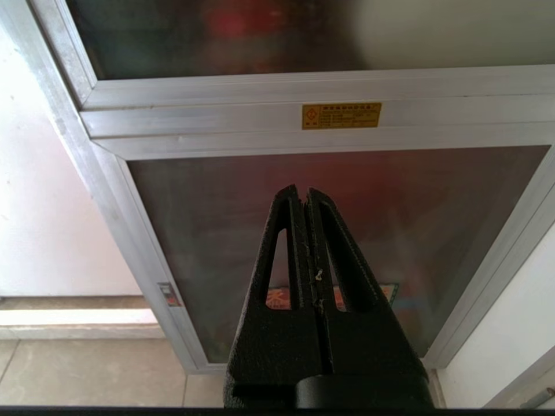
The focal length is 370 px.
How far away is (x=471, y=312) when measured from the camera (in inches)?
31.14

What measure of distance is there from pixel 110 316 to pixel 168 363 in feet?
0.783

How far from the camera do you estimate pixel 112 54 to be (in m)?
0.404

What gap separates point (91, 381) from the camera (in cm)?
117.1

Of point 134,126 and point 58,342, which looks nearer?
point 134,126

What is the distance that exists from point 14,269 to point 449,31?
1.188 meters

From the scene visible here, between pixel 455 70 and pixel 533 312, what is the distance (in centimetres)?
47.5

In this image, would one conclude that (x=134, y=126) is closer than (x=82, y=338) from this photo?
Yes

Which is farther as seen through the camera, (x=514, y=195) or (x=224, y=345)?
(x=224, y=345)

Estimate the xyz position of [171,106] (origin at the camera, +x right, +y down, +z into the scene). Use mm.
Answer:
(-127, -120, 445)

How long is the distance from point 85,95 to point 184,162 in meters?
0.141

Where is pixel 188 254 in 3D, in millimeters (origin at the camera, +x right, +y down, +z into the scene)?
(-153, 81, 648)

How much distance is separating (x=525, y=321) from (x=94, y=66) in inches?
30.80

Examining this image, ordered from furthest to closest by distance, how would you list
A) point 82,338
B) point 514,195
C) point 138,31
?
point 82,338
point 514,195
point 138,31

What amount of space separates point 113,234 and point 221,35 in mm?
375

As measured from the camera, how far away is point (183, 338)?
2.839 feet

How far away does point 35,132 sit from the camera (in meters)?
0.726

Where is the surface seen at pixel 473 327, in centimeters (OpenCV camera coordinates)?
(43.5, 26.6, 84.1)

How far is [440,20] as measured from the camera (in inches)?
14.85

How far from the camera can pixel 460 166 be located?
51.2 centimetres

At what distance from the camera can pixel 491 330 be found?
790 millimetres

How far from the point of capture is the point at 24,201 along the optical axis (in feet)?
2.817

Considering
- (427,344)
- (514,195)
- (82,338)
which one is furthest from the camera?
(82,338)
